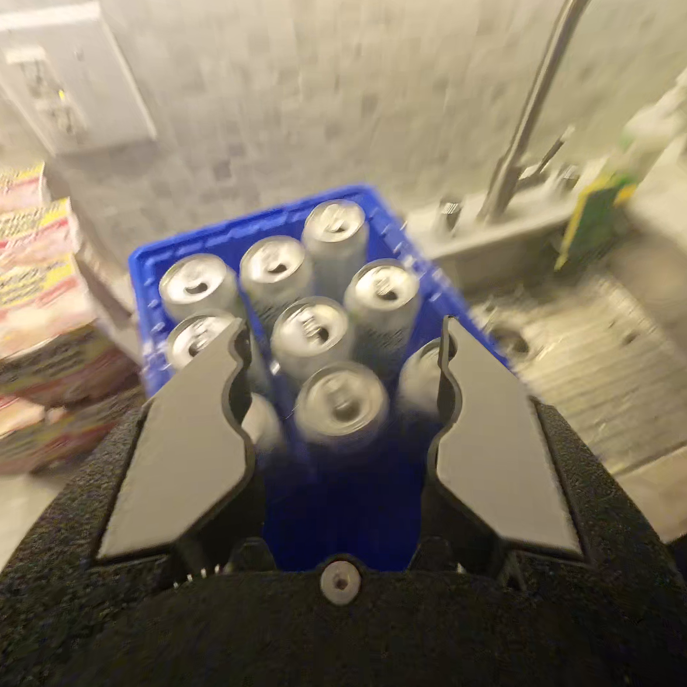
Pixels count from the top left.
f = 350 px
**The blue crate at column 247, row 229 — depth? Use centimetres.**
Around 40 centimetres

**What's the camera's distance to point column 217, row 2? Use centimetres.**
Around 38 centimetres

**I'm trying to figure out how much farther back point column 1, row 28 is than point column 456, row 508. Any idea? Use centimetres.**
Around 28 centimetres

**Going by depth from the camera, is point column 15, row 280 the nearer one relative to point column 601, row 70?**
Yep

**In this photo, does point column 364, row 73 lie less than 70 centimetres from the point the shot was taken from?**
Yep

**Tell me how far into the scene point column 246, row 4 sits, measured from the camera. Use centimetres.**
Around 39 centimetres

